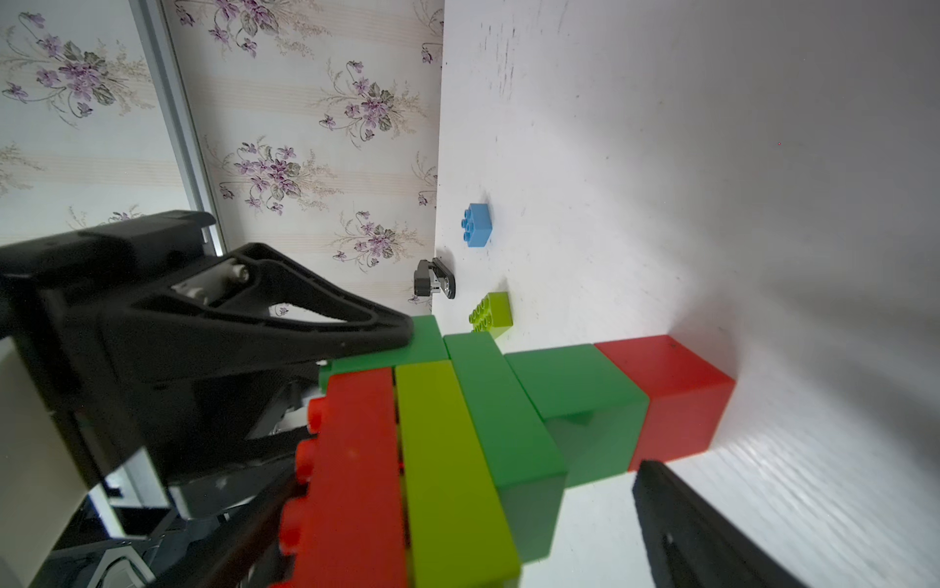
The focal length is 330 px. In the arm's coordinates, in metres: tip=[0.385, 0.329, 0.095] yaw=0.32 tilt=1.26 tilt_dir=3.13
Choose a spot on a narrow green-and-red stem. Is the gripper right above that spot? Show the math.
Narrow green-and-red stem: pixel (661, 397)
Where the gripper would land: (597, 451)
Error right in the image ≈ 0.007 m
Error up in the image ≈ 0.019 m
Image right, in the arm's axes = (cos(yaw), sin(yaw)) = (cos(0.32), sin(0.32)) = (0.949, 0.315)
Image up, in the arm's axes = (-sin(yaw), cos(yaw)) = (-0.315, 0.949)
Move = error right × image right + error up × image up = 0.007 × (0.949, 0.315) + 0.019 × (-0.315, 0.949) = (0.001, 0.020) m
New position = tip + move = (0.385, 0.329) + (0.001, 0.020) = (0.386, 0.349) m
Distance to move = √(0.001² + 0.020²) = 0.02002 m
Lined up (within 0.02 m)? 0.02002 ≥ 0.02, so no
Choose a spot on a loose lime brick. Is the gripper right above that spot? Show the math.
Loose lime brick: pixel (491, 310)
Where the gripper would land: (597, 451)
Error right in the image ≈ -0.192 m
Error up in the image ≈ 0.005 m
Image right, in the arm's axes = (cos(yaw), sin(yaw)) = (cos(0.32), sin(0.32)) = (0.949, 0.315)
Image up, in the arm's axes = (-sin(yaw), cos(yaw)) = (-0.315, 0.949)
Move = error right × image right + error up × image up = -0.192 × (0.949, 0.315) + 0.005 × (-0.315, 0.949) = (-0.184, -0.056) m
New position = tip + move = (0.385, 0.329) + (-0.184, -0.056) = (0.201, 0.273) m
Distance to move = √((-0.184)² + (-0.056)²) = 0.192 m
Lined up (within 0.02 m)? 0.192 ≥ 0.02, so no
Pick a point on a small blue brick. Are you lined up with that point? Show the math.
Small blue brick: pixel (478, 224)
Where the gripper would land: (597, 451)
Error right in the image ≈ -0.235 m
Error up in the image ≈ 0.078 m
Image right, in the arm's axes = (cos(yaw), sin(yaw)) = (cos(0.32), sin(0.32)) = (0.949, 0.315)
Image up, in the arm's axes = (-sin(yaw), cos(yaw)) = (-0.315, 0.949)
Move = error right × image right + error up × image up = -0.235 × (0.949, 0.315) + 0.078 × (-0.315, 0.949) = (-0.248, 0.000) m
New position = tip + move = (0.385, 0.329) + (-0.248, 0.000) = (0.137, 0.329) m
Distance to move = √((-0.248)² + 0.000²) = 0.248 m
Lined up (within 0.02 m)? 0.248 ≥ 0.02, so no
